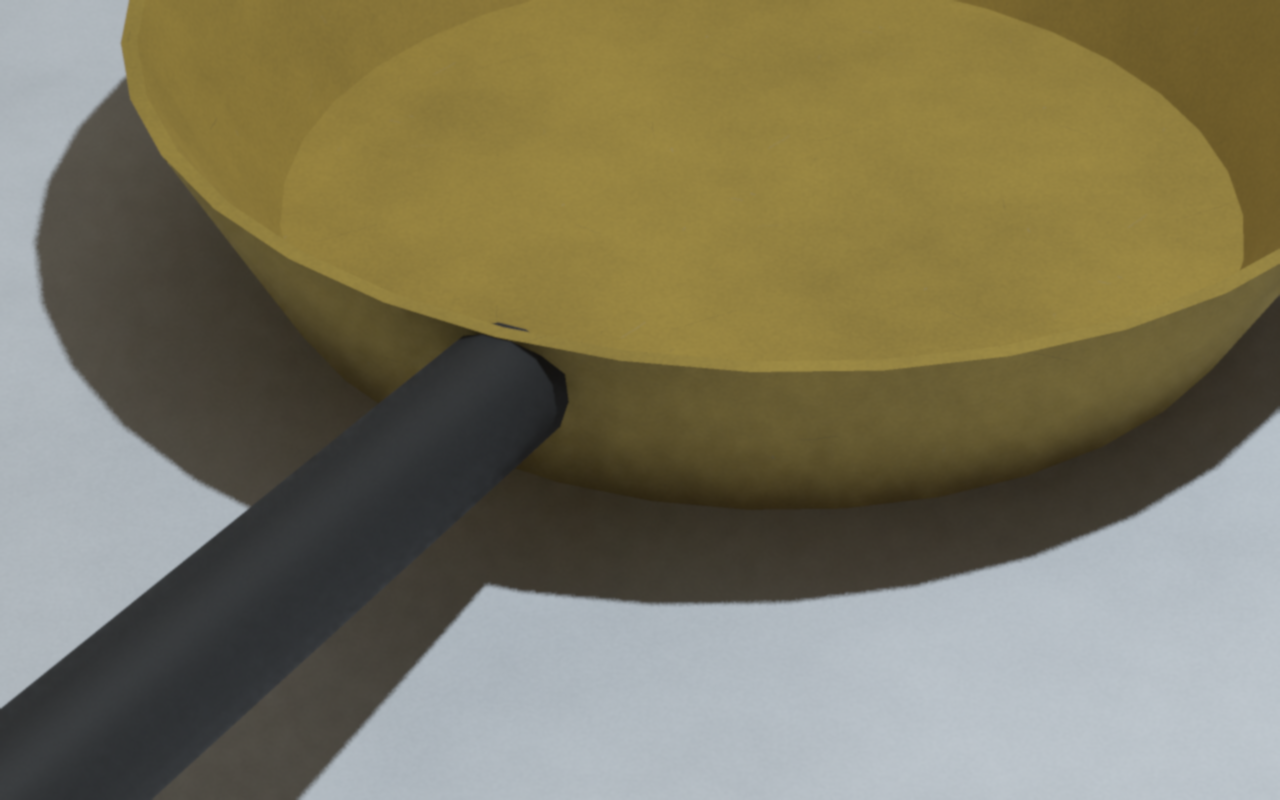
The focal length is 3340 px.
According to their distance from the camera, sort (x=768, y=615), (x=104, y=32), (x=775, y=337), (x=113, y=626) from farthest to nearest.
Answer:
(x=104, y=32) → (x=775, y=337) → (x=768, y=615) → (x=113, y=626)

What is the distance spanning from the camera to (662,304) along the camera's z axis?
2.023ft

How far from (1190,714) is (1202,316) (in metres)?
0.068

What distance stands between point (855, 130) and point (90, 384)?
0.166 m

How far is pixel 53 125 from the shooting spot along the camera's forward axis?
67.6cm

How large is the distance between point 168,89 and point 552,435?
0.360 ft

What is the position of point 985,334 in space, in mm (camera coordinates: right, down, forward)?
(63, -12, 609)

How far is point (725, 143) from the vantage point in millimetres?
665

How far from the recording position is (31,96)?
2.251ft

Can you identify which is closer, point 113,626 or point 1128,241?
point 113,626

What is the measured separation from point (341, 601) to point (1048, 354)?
13.0cm

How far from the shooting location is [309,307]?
22.54 inches

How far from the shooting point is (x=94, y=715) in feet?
1.382

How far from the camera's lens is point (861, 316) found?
2.014 feet

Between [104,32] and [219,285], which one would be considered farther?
[104,32]

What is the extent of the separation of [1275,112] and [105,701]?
1.020ft

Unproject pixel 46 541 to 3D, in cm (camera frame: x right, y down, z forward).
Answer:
(-10.0, 2.4, 56.3)

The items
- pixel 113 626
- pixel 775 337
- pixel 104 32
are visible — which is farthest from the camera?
pixel 104 32

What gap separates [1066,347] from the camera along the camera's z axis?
1.756 ft

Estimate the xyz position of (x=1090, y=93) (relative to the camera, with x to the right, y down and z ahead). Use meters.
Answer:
(0.092, -0.063, 0.683)

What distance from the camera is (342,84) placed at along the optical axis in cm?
68.0

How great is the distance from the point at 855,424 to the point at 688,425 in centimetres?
2.7
